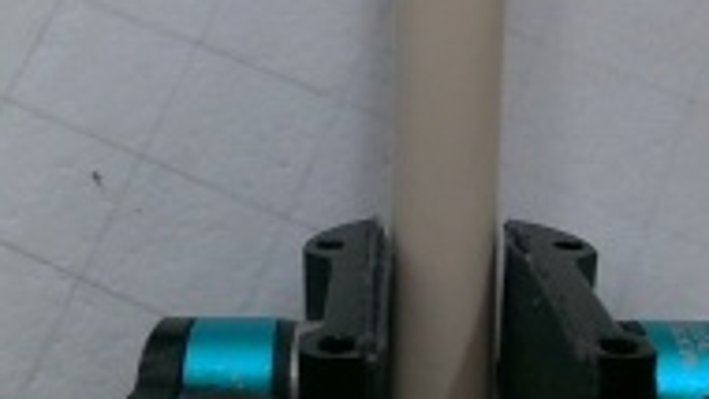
Which one is closer up, the spot at pixel column 483, row 158 or the spot at pixel column 27, row 158?

spot at pixel column 483, row 158

Locate a pale handle with one point. If something is missing from the image, reply "None".

column 445, row 180

Would the spot at pixel column 486, row 285 be farther from the viewpoint than the spot at pixel column 72, row 124? True or false?

false

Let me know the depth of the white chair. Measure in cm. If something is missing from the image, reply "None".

None

